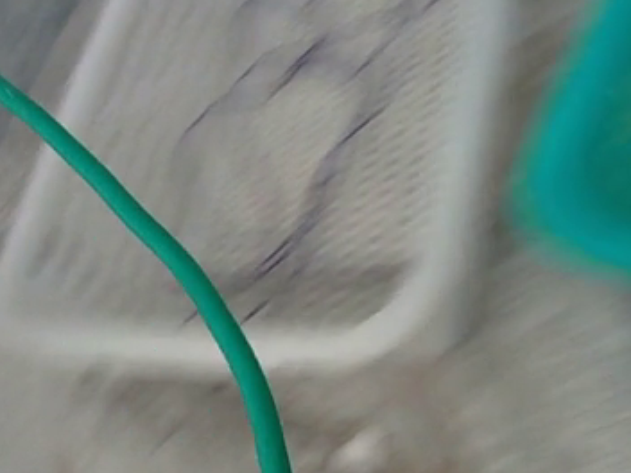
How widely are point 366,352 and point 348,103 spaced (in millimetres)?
243

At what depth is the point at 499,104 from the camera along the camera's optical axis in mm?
380

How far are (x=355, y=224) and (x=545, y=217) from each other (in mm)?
179

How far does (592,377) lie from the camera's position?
28.5cm

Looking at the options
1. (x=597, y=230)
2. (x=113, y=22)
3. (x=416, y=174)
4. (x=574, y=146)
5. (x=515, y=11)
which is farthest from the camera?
(x=113, y=22)

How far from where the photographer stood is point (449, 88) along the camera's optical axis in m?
0.40

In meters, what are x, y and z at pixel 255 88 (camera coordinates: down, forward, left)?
(-0.101, 0.493, 0.042)

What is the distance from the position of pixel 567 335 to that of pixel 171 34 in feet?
1.03

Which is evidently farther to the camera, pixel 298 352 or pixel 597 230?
pixel 298 352

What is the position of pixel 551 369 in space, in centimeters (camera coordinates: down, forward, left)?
(5.7, 29.5, -10.0)

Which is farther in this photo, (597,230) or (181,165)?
(181,165)

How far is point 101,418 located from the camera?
0.43m

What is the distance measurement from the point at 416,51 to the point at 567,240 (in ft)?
0.81

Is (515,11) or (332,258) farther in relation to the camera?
(515,11)

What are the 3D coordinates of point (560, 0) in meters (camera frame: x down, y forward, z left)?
(-0.127, 0.393, -0.133)

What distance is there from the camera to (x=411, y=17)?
44.3cm

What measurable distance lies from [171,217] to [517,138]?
0.703 feet

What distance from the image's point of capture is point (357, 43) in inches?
18.05

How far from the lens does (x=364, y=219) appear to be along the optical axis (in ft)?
1.26

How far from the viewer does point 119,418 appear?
1.385 feet

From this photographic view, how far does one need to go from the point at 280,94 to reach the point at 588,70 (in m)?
0.27

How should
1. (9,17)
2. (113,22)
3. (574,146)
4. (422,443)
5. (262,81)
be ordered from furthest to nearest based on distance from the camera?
(9,17) > (262,81) > (113,22) > (422,443) > (574,146)

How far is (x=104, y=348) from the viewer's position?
293 millimetres
